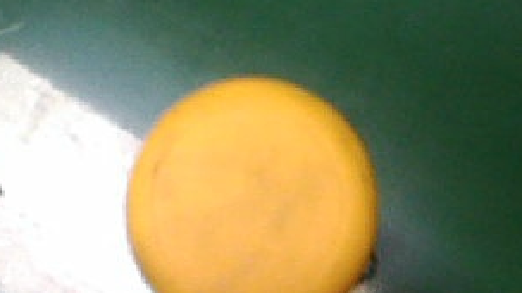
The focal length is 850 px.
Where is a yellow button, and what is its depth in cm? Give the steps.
Position in the image: (254, 195)
Edges: (128, 209), (376, 209)
Size in pixels = 376 − 128 = 248 px
Real size ≈ 3.5 cm
Depth = focal length × real size / size in pixels = 850 × 3.5 / 248 = 12.0 cm
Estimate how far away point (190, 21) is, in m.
0.209
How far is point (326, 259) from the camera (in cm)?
11.3
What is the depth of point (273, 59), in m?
0.204
